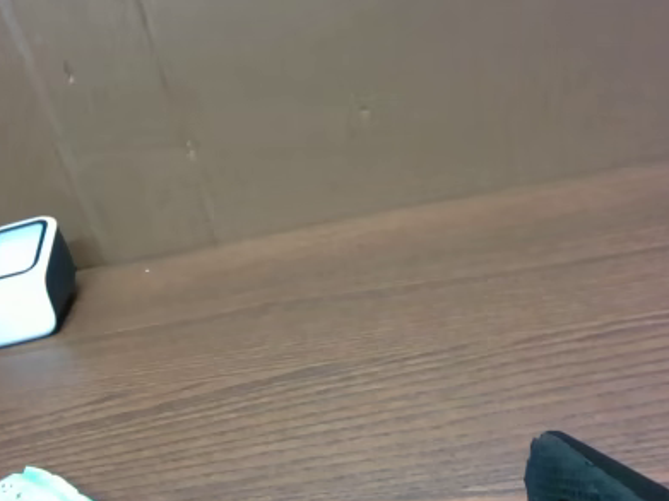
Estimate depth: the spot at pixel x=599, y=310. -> 40.8 centimeters
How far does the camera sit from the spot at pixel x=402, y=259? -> 52.6 centimeters
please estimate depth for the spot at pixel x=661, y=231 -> 48.4 centimeters
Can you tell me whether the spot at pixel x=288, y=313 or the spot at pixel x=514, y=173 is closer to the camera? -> the spot at pixel x=288, y=313
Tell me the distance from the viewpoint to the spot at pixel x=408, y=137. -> 59.6 centimeters
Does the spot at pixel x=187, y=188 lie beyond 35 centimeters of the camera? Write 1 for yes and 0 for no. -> 1
